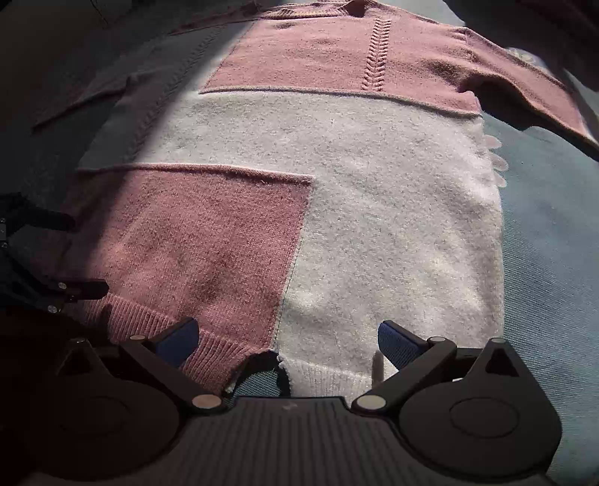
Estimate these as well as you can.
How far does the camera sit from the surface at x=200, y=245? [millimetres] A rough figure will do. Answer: 195 mm
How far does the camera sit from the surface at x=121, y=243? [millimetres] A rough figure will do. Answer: 216 mm
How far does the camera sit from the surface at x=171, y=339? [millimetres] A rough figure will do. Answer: 107 mm
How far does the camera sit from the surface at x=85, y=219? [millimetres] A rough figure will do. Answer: 236 mm
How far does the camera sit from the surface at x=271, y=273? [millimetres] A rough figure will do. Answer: 182 mm
